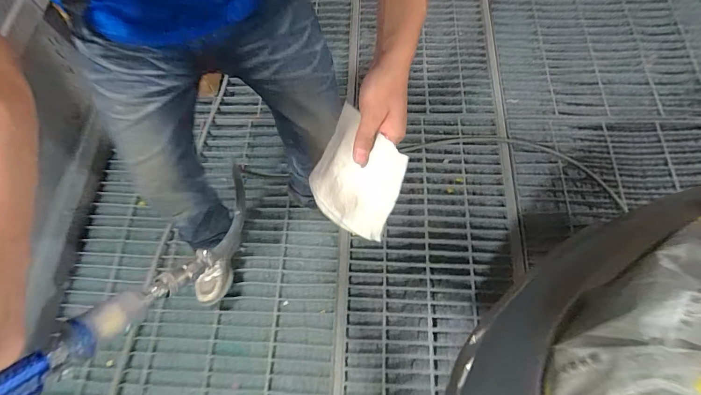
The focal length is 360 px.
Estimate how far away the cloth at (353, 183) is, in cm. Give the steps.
Edge pixels: (382, 134), (338, 226)
True size ~ 12.1 cm
Size in the image = sqrt((382 - 338)**2 + (226 - 134)**2) = 102 px
Depth = focal length * true size / size in the image = 360 * 12.1 / 102 = 42.7 cm
